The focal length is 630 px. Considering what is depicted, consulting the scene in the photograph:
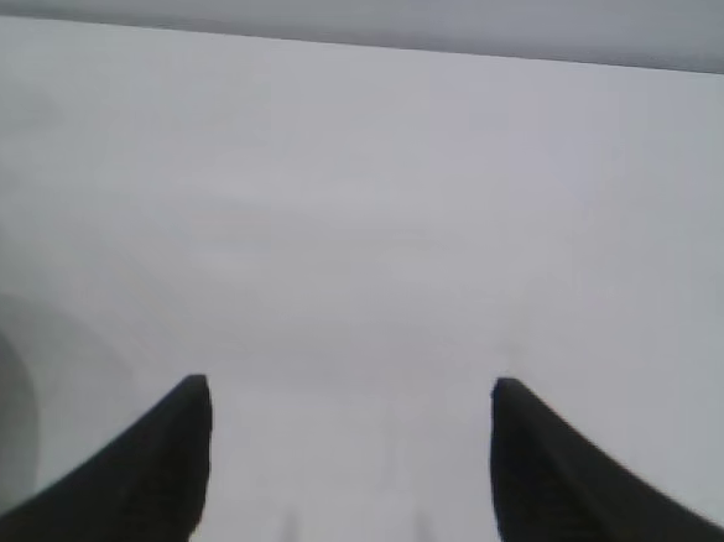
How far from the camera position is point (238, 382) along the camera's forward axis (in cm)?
34.2

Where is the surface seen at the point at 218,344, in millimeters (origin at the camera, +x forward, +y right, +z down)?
(353, -80, 41)

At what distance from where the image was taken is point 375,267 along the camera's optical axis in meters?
0.383

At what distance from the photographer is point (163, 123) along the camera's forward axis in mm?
445

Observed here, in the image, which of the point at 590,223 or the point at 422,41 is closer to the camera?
the point at 590,223

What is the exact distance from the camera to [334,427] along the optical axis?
12.97 inches

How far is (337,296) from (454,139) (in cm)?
15.2

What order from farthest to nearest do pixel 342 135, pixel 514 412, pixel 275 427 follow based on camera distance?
1. pixel 342 135
2. pixel 275 427
3. pixel 514 412

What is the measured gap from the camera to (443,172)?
427 millimetres

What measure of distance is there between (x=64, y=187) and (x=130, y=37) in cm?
15.8

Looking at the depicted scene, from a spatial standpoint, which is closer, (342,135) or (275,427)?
(275,427)

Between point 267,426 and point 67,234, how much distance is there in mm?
179

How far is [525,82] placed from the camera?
48.2 centimetres

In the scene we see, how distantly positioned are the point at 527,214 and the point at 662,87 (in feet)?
0.577

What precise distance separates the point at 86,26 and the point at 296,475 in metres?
0.399

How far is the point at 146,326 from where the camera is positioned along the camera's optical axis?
0.359m

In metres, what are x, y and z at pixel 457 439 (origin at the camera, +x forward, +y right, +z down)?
(0.328, 0.049, 0.086)

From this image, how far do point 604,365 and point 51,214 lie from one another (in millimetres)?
342

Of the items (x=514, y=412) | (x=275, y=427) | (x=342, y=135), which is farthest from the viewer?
(x=342, y=135)

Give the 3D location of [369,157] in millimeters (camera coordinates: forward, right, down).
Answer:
(433, 5, -78)

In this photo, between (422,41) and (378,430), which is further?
(422,41)

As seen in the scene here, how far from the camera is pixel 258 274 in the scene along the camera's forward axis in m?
0.379

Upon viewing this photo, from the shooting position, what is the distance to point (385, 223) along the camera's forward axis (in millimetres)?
402
